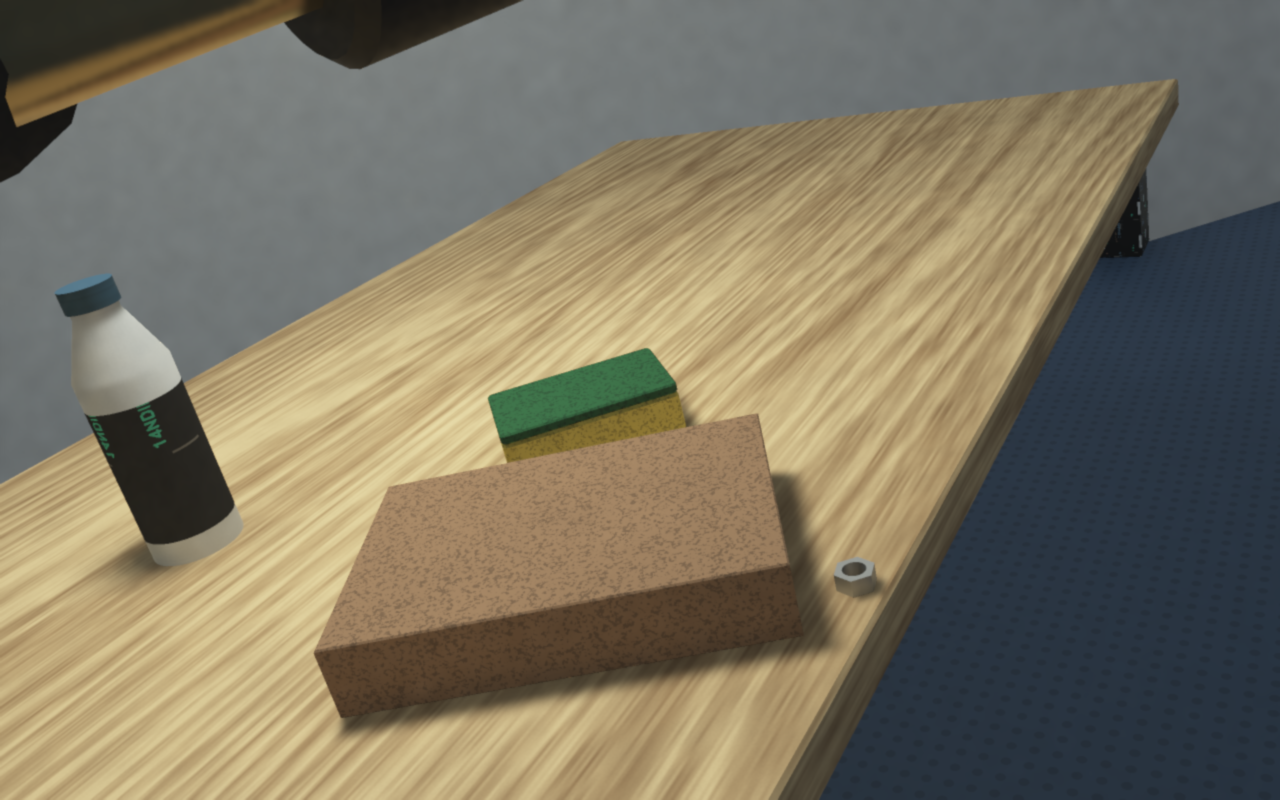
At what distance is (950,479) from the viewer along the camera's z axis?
53.8 cm

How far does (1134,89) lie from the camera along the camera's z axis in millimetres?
1143

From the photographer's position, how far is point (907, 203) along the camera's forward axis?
96.1 cm

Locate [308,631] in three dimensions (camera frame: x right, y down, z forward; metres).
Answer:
(-0.163, 0.114, 0.543)

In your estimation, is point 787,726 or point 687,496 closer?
point 787,726

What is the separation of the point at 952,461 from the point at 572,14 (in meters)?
2.35

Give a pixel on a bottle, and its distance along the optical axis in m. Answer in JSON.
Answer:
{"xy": [147, 427], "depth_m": 0.608}

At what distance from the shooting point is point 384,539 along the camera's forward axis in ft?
1.75

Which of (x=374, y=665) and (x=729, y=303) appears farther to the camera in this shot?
(x=729, y=303)

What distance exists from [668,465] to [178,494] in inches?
11.40

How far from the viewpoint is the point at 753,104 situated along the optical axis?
284.8 centimetres

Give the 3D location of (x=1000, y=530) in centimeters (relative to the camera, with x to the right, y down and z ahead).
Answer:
(68.7, 24.9, 210.8)

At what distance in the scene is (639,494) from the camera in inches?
20.36

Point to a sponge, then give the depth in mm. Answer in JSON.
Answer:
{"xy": [587, 407], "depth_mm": 628}

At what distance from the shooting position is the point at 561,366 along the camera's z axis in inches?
31.19

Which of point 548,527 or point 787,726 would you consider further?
point 548,527

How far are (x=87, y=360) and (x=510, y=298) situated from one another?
423 millimetres

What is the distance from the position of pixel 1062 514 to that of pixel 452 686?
6.136 feet

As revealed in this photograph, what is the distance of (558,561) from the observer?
1.571ft
